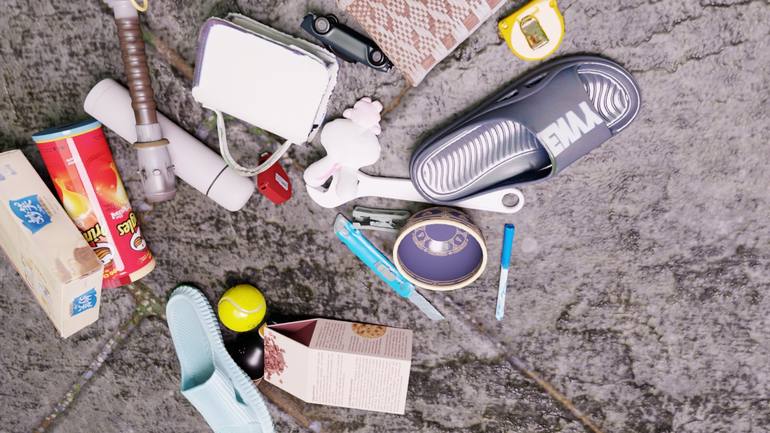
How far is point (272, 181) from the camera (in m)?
0.693
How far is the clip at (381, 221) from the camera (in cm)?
71.3
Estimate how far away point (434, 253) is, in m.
0.655
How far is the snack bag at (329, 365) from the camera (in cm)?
78.2
